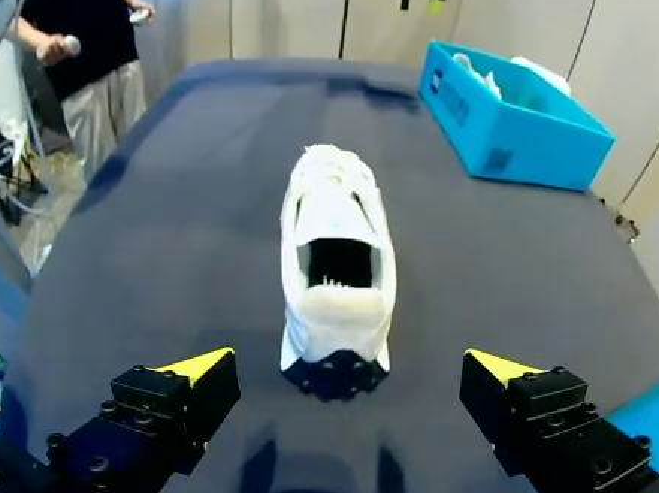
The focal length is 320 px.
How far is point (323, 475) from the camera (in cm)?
19.8
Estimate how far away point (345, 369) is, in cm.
20.3
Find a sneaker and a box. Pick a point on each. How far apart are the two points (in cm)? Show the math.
Sneaker: pixel (338, 227), depth ≈ 23.4 cm
Box: pixel (534, 135), depth ≈ 42.1 cm
Gap across the image ≈ 34.1 cm
Depth gap = 42.1 - 23.4 = 18.7 cm
Straight-line distance = √(gap across the image² + depth gap²) = √(34.1² + 18.7²) = 38.9 cm
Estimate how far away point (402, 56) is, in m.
1.635
